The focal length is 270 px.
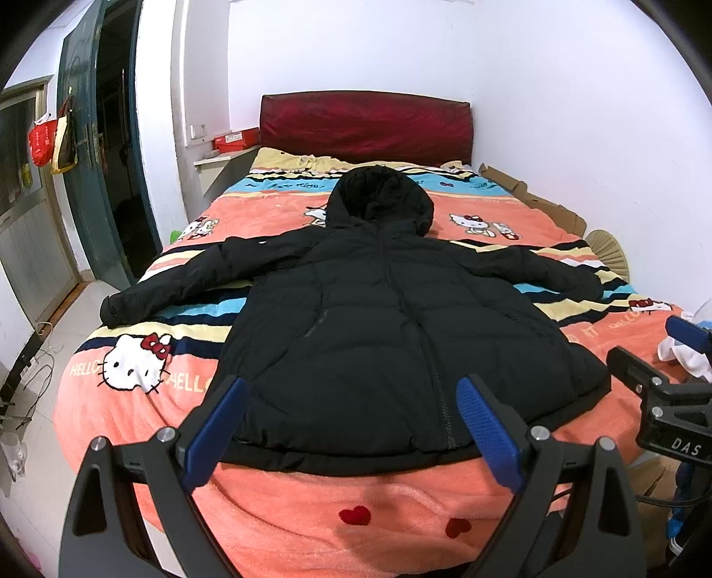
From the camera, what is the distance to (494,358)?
0.281 metres

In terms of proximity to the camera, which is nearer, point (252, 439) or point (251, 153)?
point (252, 439)

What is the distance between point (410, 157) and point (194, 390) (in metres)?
1.832

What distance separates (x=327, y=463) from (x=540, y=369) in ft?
0.835

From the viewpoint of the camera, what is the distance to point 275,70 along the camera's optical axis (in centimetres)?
136.5

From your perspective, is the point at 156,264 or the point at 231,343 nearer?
the point at 231,343

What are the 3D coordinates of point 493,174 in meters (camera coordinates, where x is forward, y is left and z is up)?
(1.426, -0.887, 0.784)

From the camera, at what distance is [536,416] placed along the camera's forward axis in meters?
0.233

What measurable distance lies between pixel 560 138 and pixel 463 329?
1.165 meters

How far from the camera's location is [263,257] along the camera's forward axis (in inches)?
20.39

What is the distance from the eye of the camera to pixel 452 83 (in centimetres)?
142.8

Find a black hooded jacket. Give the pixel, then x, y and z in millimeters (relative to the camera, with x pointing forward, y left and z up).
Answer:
(391,330), at (341, -49, -39)

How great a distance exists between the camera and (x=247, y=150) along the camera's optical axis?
147.6 cm

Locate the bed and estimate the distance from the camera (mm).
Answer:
(312,515), 190 mm

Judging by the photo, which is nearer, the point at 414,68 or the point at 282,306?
the point at 282,306

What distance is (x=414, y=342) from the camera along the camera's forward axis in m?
0.320

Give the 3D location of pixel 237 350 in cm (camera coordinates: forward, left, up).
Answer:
(33.1, 14.9, -6.6)

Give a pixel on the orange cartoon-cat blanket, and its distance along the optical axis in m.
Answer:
[134, 368], 0.322 m

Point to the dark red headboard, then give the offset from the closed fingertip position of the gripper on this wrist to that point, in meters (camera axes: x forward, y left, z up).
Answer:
(365, 125), offset (1.399, -0.085, 1.174)

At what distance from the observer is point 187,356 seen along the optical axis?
1.137ft

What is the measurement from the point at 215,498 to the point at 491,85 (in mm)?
2129
